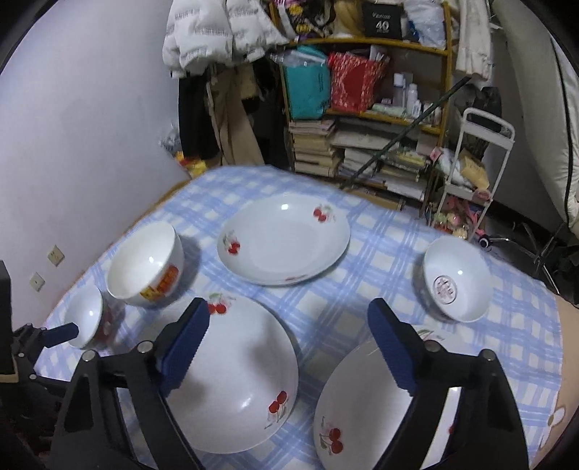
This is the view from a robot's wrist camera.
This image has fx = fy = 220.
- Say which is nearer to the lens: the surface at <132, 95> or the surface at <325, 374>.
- the surface at <325, 374>
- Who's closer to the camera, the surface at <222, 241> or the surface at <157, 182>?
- the surface at <222, 241>
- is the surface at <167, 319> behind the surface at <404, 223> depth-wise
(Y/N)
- N
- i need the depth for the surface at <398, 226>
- 32.9cm
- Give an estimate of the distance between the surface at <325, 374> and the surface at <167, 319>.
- 19.7cm
